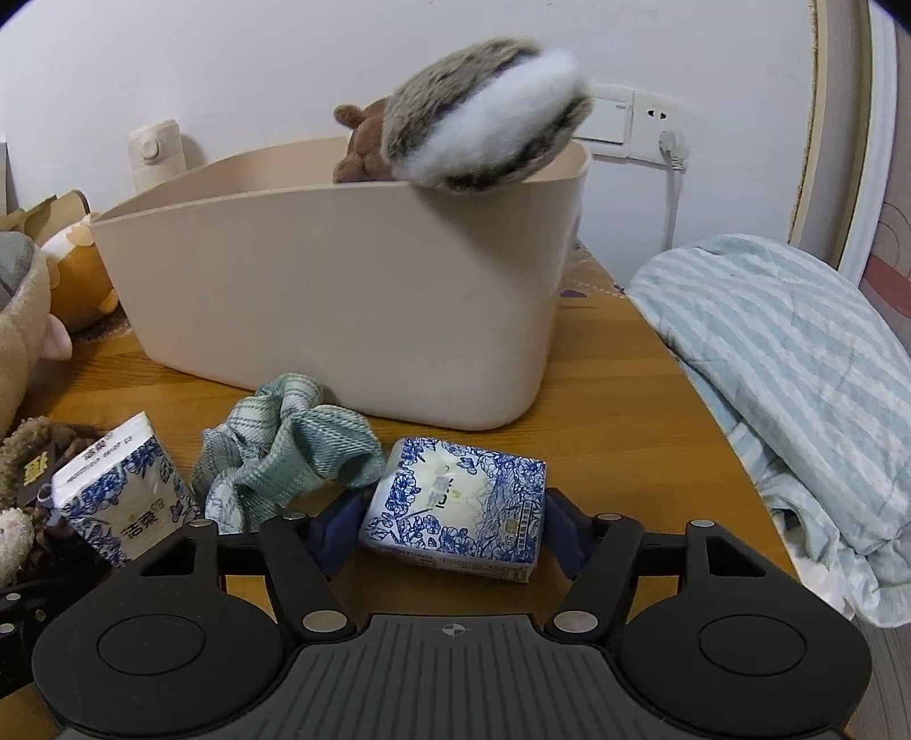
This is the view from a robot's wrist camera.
For my lab report, what is the width of the blue-and-white tissue pack seen at x=454, y=507? (in centimeters) Just the number. 5.5
Tell me the distance from the camera to the blue-and-white tissue pack seen at x=454, y=507. (in centimeters) Just the number. 13.2
Depth reading at the beige container seen at x=248, y=268? (in centimeters) Just the number. 15.6
What's nearer the camera in this picture, the brown squirrel plush seen at x=362, y=165 or the striped blanket seen at x=801, y=373? brown squirrel plush
